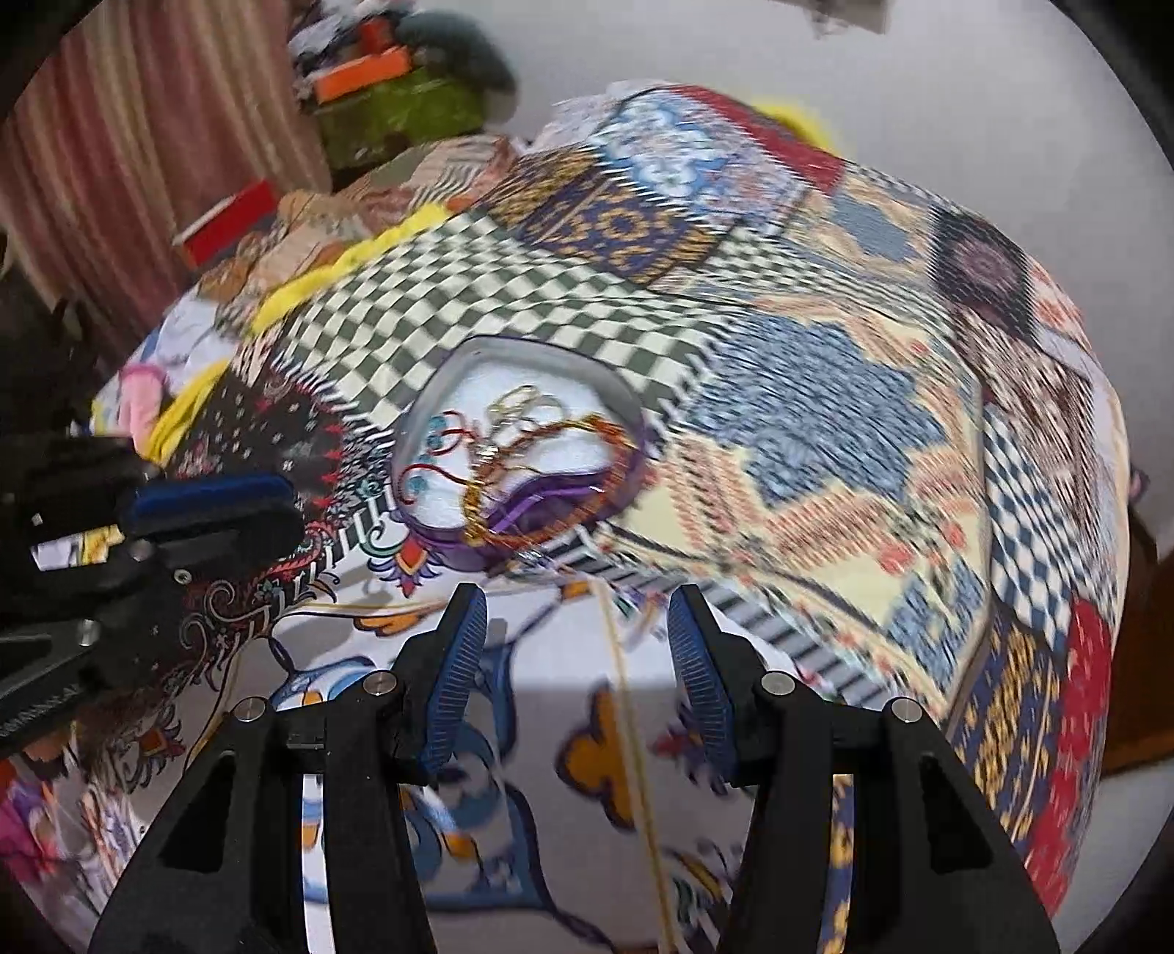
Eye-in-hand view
In the real world, the longest dimension of the jewelry near <613, 435> is about 65 mm.
The real-world width of the jewelry near <613, 435> is close to 39 mm.
The bedspread near <890, 472> and the jewelry near <613, 435> are 120 mm apart.
The depth of the jewelry near <613, 435> is 164 mm.
